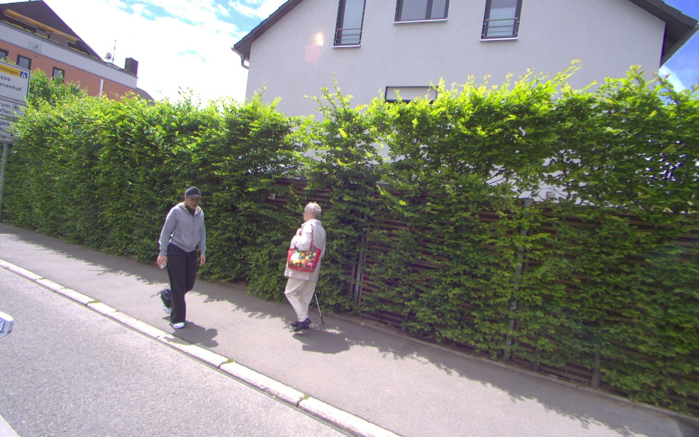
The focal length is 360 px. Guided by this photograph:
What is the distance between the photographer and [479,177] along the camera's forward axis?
161 inches

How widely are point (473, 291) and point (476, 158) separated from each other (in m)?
1.50

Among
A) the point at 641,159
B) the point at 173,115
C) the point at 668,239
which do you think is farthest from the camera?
the point at 173,115

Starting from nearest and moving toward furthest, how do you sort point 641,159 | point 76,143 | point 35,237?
point 641,159
point 76,143
point 35,237

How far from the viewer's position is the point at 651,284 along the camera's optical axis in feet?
11.6

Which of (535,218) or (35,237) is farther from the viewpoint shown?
(35,237)

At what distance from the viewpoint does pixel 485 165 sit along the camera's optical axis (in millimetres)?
4163

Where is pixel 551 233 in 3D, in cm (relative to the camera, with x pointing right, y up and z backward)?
(229, -6, -412)

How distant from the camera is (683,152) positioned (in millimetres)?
3298

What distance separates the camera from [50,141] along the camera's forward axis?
910 centimetres

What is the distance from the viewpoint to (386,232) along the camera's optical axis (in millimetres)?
4793

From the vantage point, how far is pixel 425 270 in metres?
4.82

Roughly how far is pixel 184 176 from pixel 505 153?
18.2ft

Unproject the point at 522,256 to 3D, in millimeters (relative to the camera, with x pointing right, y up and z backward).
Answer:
(2036, -324, -4269)

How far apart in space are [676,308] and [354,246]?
3.57 m

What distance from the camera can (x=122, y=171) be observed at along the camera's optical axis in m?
7.37

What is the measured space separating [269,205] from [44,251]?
18.7 feet

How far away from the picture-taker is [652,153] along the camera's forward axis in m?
3.36

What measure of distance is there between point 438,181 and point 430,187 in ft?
0.53

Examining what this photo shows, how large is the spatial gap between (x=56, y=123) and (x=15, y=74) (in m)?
3.87

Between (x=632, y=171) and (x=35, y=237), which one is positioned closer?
(x=632, y=171)

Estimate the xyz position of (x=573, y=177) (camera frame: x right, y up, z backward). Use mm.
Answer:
(2556, 563, -4133)

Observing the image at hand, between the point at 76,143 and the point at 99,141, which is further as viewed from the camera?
the point at 76,143
